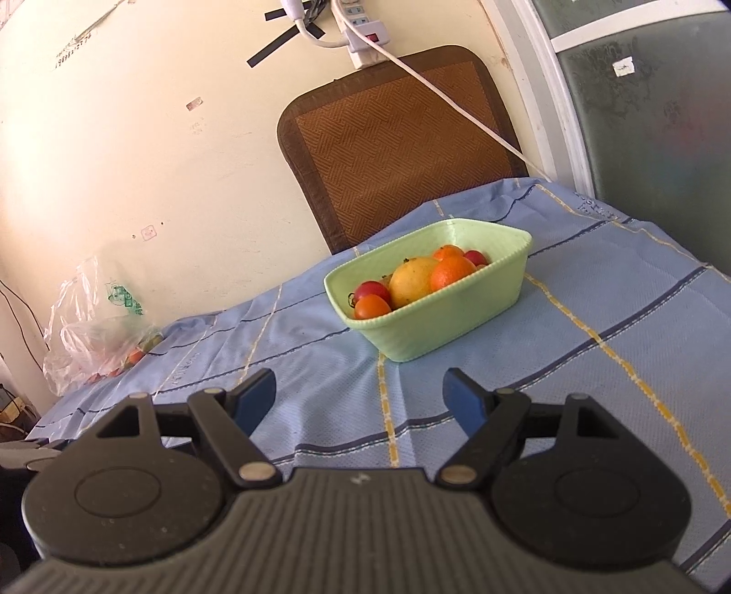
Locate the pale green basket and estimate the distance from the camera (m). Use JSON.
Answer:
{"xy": [457, 320], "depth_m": 0.255}

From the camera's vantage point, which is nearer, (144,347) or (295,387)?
(295,387)

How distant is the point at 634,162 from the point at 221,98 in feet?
2.17

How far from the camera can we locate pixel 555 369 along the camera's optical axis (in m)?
0.19

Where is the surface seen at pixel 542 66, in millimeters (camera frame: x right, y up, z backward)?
(298, 366, -400)

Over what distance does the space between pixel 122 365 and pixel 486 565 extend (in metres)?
0.70

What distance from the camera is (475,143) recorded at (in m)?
0.52

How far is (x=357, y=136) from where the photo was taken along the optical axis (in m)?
0.51

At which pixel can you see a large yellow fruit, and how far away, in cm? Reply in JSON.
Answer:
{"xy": [414, 281], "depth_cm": 27.3}

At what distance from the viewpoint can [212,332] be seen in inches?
22.30

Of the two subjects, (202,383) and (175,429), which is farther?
(202,383)

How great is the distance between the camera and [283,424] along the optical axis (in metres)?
0.25

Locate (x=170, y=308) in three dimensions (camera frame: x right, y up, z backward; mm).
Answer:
(-389, -30, -638)

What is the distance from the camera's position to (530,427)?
0.259ft

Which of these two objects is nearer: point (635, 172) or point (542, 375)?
point (542, 375)

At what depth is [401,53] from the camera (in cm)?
47.1

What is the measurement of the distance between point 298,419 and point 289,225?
1.349 feet

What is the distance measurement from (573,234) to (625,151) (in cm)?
17.9

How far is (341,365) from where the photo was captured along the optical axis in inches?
11.80
